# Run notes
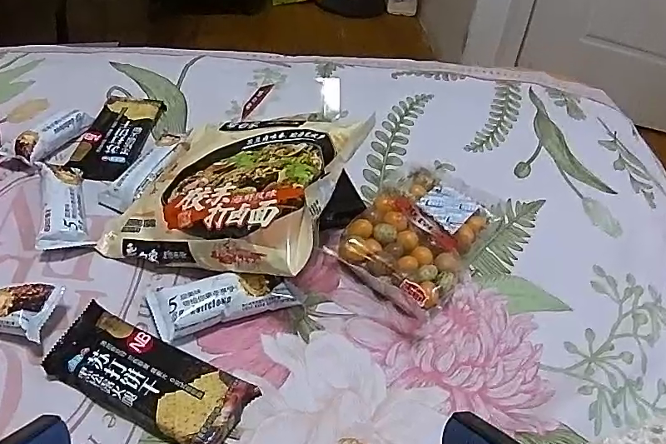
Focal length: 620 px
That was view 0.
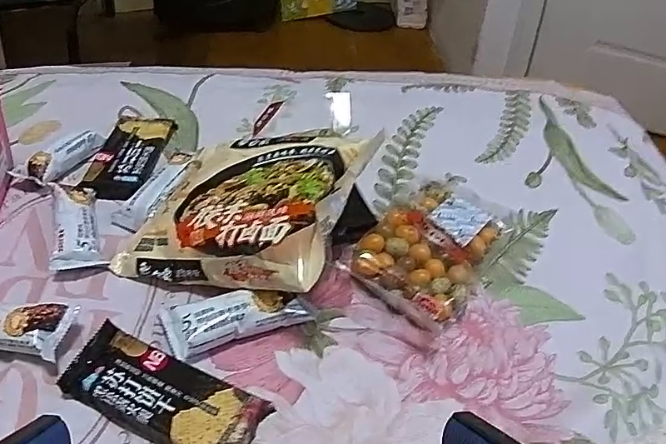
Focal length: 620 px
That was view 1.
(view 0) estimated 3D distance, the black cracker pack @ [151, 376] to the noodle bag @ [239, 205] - 12.6 centimeters.
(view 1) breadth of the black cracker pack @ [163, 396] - 5.5 centimeters.
